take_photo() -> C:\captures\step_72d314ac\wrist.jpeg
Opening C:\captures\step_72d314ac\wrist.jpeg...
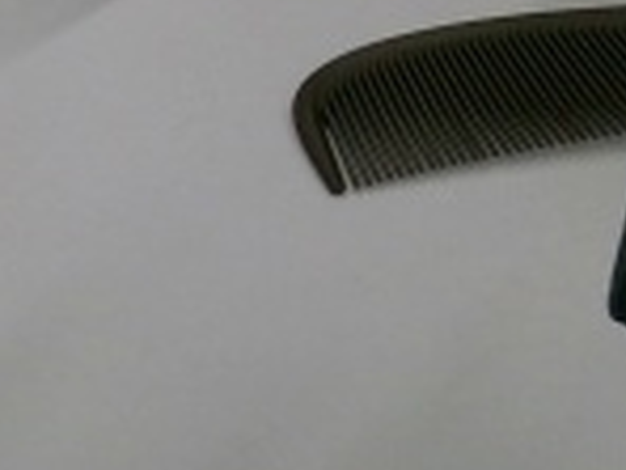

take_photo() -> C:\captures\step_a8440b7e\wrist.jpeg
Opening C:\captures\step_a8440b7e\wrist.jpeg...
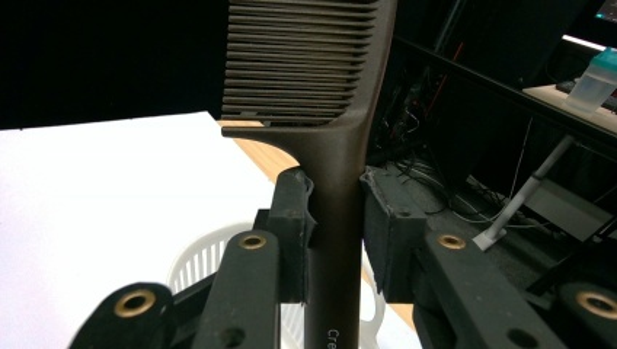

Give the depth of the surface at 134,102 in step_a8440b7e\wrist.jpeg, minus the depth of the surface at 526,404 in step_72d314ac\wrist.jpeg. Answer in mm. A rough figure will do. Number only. 573
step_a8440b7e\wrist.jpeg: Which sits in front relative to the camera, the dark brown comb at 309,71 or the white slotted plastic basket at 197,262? dark brown comb
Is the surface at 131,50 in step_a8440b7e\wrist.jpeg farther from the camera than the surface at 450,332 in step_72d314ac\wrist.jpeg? yes
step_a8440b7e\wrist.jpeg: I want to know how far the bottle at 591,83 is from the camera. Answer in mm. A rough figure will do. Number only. 800
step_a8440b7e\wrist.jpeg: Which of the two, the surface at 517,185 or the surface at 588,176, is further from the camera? surface at 517,185
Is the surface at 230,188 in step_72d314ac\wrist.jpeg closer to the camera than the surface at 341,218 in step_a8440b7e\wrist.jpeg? no
